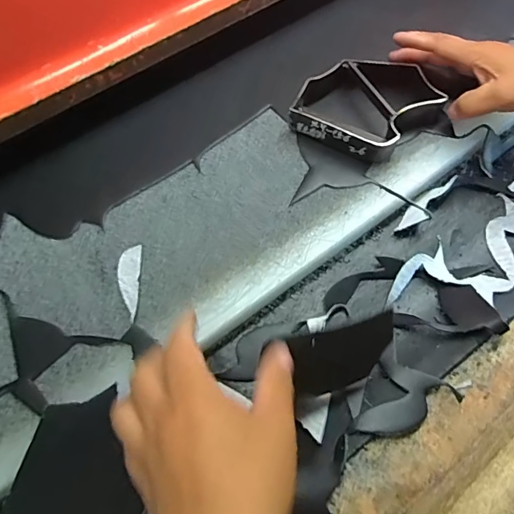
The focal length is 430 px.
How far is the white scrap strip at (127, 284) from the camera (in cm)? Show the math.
Opposite edges: (137, 245), (132, 323)
Actual span ≈ 6.9 cm
Span in the image = √((137 − 132)² + (323 − 245)²) = 78 px
Depth = focal length × actual span / span in the image = 430 × 6.9 / 78 = 38.0 cm
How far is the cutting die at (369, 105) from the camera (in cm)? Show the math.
Opposite edges: (289, 107), (439, 120)
Actual span ≈ 15.2 cm
Span in the image = √((439 − 289)² + (120 − 107)²) = 151 px
Depth = focal length × actual span / span in the image = 430 × 15.2 / 151 = 43.3 cm
